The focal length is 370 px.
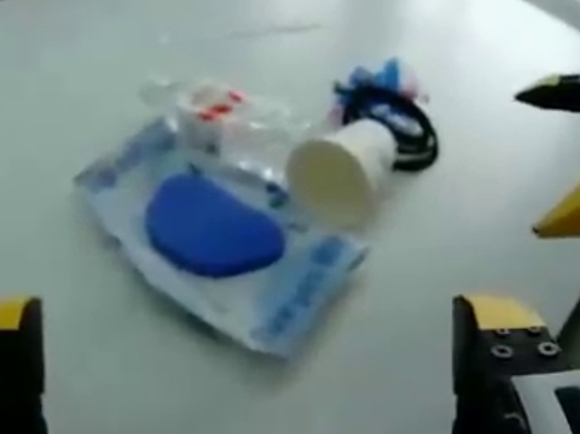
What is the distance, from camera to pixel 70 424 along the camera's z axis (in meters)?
0.159

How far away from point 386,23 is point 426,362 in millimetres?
658

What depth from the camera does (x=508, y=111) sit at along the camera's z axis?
0.469 meters

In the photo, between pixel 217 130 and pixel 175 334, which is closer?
pixel 175 334

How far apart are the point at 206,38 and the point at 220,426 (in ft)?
1.678

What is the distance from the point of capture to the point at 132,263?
0.225 metres

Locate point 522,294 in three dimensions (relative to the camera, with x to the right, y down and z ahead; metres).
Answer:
(0.194, 0.074, 0.260)

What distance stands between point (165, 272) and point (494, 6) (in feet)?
4.753

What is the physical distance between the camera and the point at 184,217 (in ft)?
0.843

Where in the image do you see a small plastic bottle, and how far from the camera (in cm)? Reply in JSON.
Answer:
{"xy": [219, 114], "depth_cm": 28.8}

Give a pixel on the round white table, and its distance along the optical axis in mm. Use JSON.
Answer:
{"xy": [58, 52], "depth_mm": 432}

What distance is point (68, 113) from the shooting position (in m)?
0.339

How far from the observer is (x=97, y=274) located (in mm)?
229

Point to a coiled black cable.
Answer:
[412,135]

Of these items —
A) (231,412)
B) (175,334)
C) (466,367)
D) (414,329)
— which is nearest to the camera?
(466,367)

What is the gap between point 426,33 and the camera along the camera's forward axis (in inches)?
25.76

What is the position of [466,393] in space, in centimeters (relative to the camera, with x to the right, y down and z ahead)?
(4.7, 4.8, 8.1)

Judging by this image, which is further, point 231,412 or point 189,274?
point 189,274

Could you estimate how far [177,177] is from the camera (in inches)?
11.34

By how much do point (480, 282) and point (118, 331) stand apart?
0.265 metres
